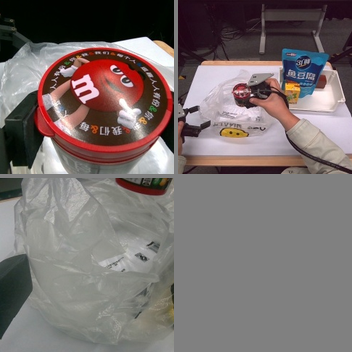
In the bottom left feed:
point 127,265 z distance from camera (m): 0.25
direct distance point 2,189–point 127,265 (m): 1.72
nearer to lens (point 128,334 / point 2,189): point 128,334
